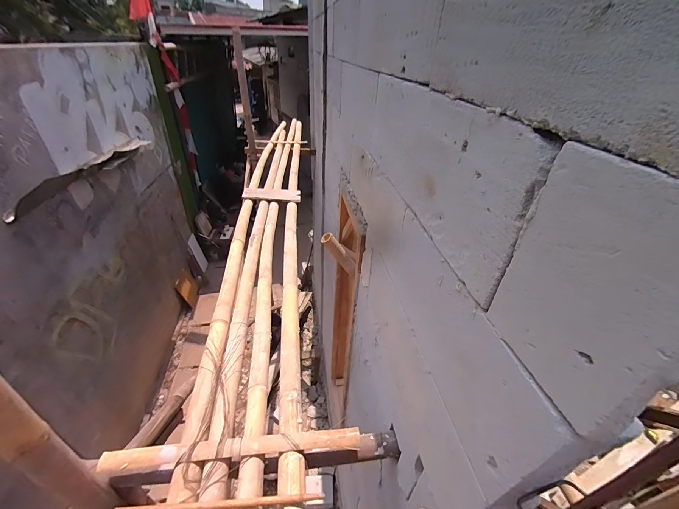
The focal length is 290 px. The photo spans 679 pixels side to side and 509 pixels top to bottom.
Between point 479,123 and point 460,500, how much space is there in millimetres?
515

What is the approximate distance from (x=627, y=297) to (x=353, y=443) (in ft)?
2.11

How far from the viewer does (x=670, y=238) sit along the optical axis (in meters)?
0.17

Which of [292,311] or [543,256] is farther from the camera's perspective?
[292,311]

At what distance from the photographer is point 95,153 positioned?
6.812 ft

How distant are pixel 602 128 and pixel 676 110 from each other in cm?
4.2

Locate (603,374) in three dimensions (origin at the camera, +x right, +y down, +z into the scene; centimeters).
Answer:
(19.4, 8.8, 21.4)

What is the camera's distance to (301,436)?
68.5 centimetres

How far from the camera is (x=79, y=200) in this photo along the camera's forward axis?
2.02 m

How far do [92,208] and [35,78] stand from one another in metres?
0.86

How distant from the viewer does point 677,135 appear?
0.16 metres

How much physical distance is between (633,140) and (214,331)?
96.5 centimetres

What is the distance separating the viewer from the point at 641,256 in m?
0.18

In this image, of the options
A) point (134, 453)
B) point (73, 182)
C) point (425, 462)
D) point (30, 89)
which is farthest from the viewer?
point (73, 182)

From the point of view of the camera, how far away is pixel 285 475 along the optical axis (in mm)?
612

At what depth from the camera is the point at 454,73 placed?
14.94 inches

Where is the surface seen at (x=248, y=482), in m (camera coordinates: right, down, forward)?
(-0.188, 0.469, 0.601)

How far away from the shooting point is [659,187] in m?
0.17

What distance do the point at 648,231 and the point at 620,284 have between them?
39mm

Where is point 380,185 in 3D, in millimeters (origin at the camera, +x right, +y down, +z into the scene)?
(103, -176, 742)

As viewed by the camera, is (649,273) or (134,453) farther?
(134,453)

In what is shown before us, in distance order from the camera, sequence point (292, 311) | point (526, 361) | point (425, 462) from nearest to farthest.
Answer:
point (526, 361)
point (425, 462)
point (292, 311)

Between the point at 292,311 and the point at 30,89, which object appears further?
the point at 30,89
